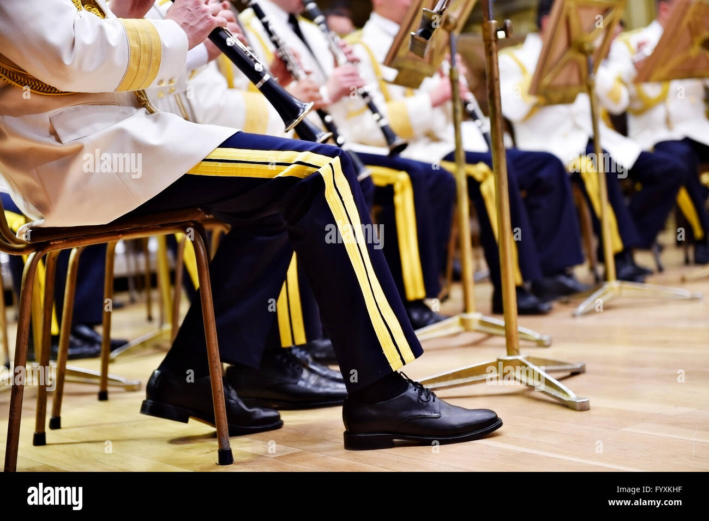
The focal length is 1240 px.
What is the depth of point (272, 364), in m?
2.561
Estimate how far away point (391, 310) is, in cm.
210.4
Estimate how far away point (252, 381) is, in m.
2.544
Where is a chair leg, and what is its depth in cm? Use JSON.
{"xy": [211, 348], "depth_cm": 213.3}
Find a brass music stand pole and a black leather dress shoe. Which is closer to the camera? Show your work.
Brass music stand pole: at (464, 234), depth ≈ 310.6 cm
Black leather dress shoe: at (413, 420), depth ≈ 213.0 cm
Depths: 213.0 < 310.6
Answer: black leather dress shoe
